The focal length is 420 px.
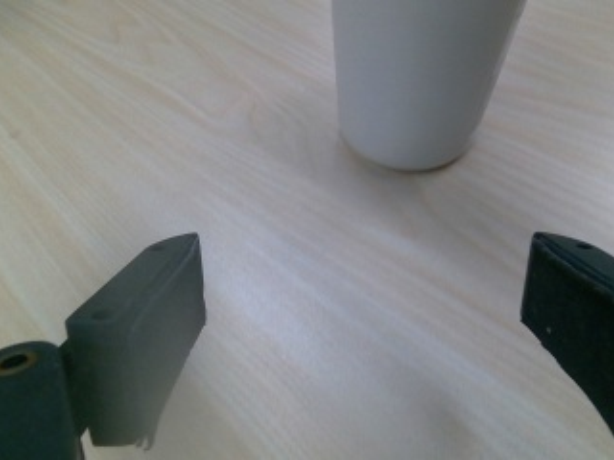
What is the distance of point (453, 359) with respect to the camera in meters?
0.15

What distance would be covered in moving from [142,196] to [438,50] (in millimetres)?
149

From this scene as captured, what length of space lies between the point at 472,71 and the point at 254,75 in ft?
0.47

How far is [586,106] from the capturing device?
21.7 centimetres

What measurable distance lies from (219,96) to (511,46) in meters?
0.18

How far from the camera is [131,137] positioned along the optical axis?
232 millimetres

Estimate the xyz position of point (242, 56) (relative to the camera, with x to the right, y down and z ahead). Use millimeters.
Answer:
(-40, -110, 266)

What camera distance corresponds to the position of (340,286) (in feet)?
0.56

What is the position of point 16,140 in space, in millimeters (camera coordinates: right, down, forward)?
(-162, -50, 239)

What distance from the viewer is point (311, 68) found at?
253 mm

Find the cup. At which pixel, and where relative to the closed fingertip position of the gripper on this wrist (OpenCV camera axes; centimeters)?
(423,77), offset (2.9, -6.3, 4.0)

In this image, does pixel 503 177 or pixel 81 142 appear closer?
pixel 503 177

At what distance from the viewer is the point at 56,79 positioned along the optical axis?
0.882ft

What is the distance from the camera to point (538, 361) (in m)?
0.15

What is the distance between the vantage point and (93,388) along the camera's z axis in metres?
0.07

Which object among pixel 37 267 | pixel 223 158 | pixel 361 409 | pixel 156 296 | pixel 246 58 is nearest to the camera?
pixel 156 296

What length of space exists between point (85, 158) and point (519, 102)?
0.775ft
